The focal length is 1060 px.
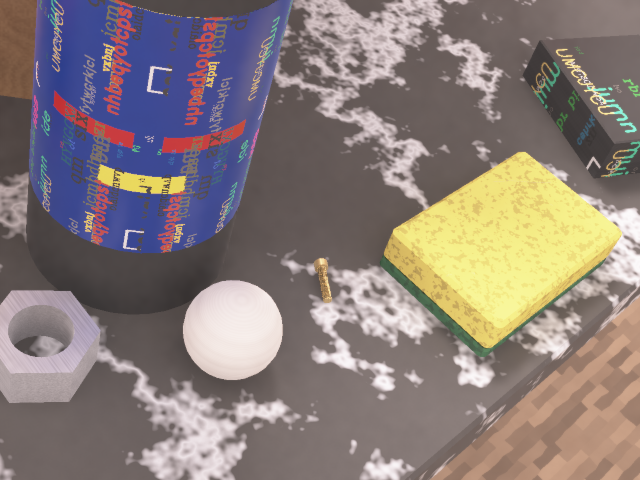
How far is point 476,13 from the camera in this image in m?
0.65

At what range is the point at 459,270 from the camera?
47.0cm

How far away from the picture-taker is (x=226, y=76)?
1.172ft

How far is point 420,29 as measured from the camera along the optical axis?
0.63 metres

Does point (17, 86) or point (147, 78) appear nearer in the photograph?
point (147, 78)

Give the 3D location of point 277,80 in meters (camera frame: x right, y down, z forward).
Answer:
(-0.023, -0.085, 0.566)

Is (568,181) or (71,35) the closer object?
(71,35)

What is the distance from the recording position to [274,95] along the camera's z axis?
0.56 meters

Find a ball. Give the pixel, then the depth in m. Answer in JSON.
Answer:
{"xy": [232, 330], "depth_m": 0.405}

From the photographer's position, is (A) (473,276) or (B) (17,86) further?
(B) (17,86)

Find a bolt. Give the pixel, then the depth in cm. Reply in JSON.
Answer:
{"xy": [323, 278], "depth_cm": 47.5}

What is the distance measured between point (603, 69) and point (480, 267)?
0.18 metres

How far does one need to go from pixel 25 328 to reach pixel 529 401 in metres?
1.03

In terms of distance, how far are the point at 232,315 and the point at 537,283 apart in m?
0.15

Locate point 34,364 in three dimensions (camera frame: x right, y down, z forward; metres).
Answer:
(-0.106, 0.046, 0.393)

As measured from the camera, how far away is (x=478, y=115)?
0.59 metres

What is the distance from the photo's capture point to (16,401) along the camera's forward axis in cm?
40.2

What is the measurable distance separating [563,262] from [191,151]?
197 millimetres

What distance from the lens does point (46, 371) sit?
1.285 feet
